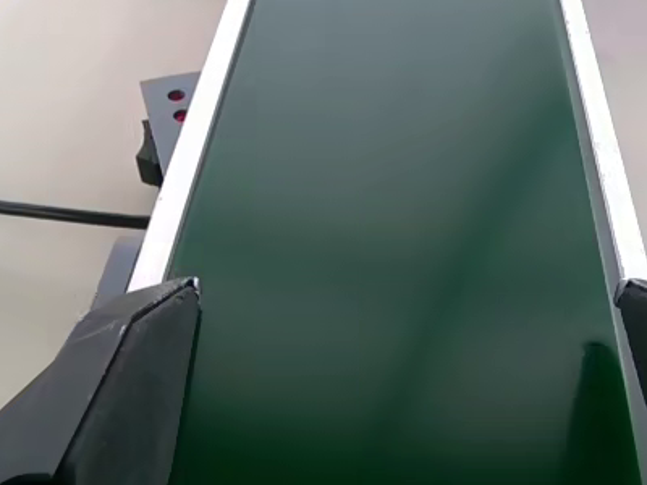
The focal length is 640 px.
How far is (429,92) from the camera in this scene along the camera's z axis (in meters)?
0.14

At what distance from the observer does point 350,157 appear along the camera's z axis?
133 millimetres

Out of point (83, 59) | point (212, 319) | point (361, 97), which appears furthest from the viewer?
point (83, 59)

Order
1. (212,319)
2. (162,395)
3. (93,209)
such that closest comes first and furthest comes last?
1. (162,395)
2. (212,319)
3. (93,209)

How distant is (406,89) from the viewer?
146 millimetres

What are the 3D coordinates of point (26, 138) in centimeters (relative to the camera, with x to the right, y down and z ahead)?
(-10.9, -3.8, 24.1)

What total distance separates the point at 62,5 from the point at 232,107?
0.655 feet

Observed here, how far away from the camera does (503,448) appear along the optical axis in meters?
0.09

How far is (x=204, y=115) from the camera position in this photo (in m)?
0.14

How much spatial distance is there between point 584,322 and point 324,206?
5.3 centimetres

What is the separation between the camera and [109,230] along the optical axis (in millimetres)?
211

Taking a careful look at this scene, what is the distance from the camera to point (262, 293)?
113 mm

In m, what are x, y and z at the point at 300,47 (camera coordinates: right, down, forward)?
(-0.006, -0.048, 0.158)

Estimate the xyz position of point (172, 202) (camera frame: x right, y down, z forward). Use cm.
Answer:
(-2.9, -0.8, 12.7)

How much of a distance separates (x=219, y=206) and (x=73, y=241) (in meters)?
0.10

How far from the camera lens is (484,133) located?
0.14 m

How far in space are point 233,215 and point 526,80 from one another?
7.6 cm

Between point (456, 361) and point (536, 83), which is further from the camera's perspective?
point (536, 83)

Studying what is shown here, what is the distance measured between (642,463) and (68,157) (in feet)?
0.68

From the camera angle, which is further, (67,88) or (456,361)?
(67,88)

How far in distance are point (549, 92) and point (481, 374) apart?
7.6 cm

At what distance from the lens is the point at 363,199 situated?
4.96 inches

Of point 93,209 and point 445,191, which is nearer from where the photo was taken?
point 445,191
